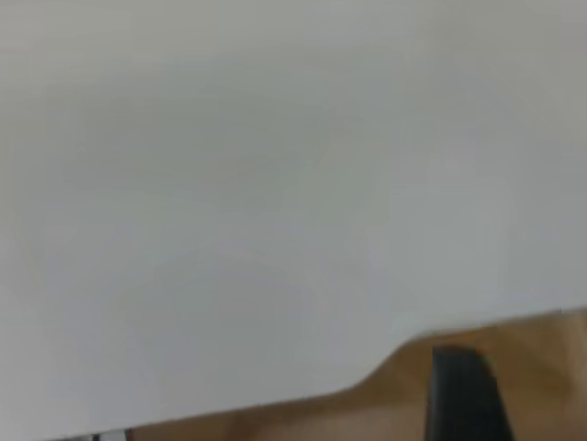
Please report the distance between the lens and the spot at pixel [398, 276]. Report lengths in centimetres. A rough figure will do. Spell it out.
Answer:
Forty-seven centimetres
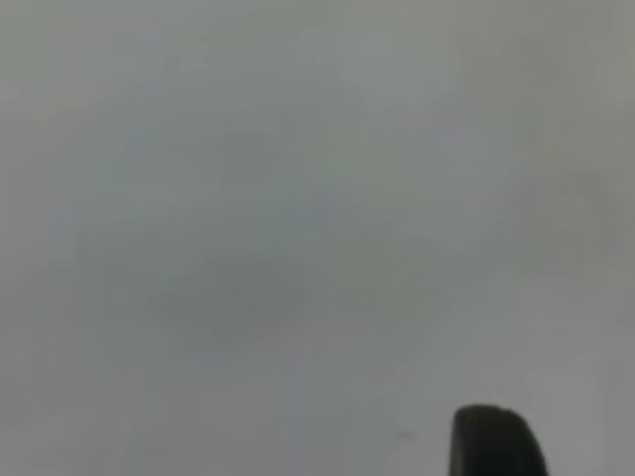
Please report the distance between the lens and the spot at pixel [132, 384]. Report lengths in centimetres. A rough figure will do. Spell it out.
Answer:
Fifty centimetres
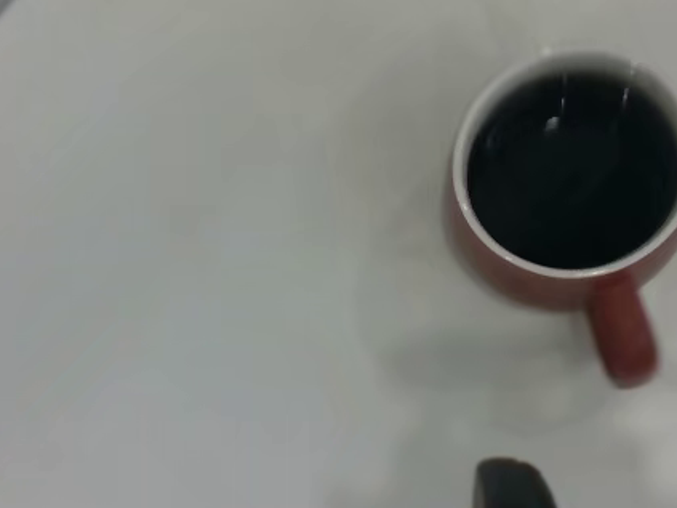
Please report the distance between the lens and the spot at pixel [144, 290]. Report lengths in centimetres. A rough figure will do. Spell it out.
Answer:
Forty-seven centimetres
